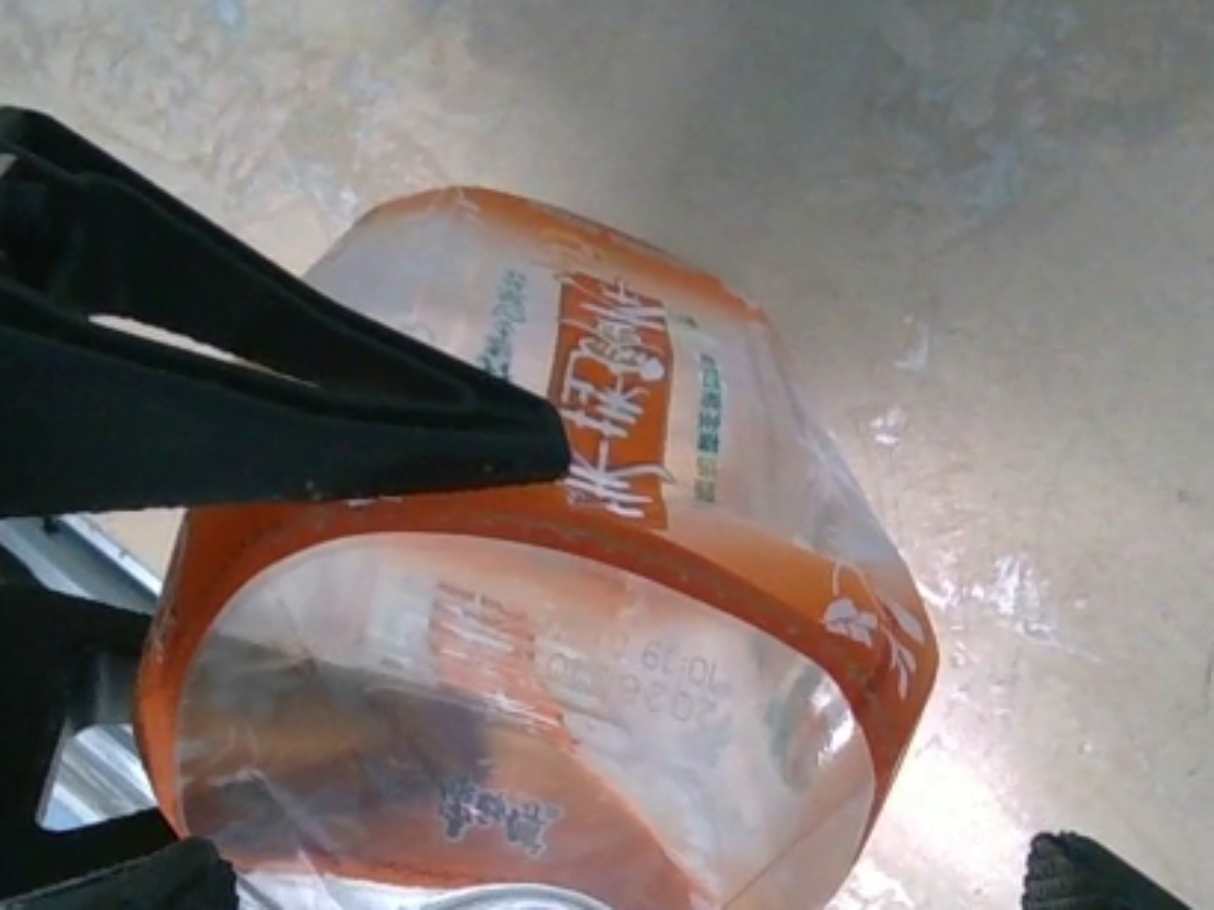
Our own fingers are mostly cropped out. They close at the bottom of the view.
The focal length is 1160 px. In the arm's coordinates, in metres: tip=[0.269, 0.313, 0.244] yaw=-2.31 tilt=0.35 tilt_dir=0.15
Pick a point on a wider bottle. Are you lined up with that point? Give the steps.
Wider bottle: at (556, 601)
Spot straight below the gripper: (738, 680)
Error right in the image ≈ -0.020 m
Error up in the image ≈ 0.010 m
Image right, in the arm's axes = (cos(yaw), sin(yaw)) = (cos(-2.31), sin(-2.31)) = (-0.674, -0.739)
Image up, in the arm's axes = (-sin(yaw), cos(yaw)) = (0.739, -0.674)
Move = error right × image right + error up × image up = -0.020 × (-0.674, -0.739) + 0.010 × (0.739, -0.674) = (0.021, 0.008) m
New position = tip + move = (0.269, 0.313) + (0.021, 0.008) = (0.290, 0.321) m
Distance to move = √(0.021² + 0.008²) = 0.022 m
Lined up (within 0.02 m)? 0.022 ≥ 0.02, so no
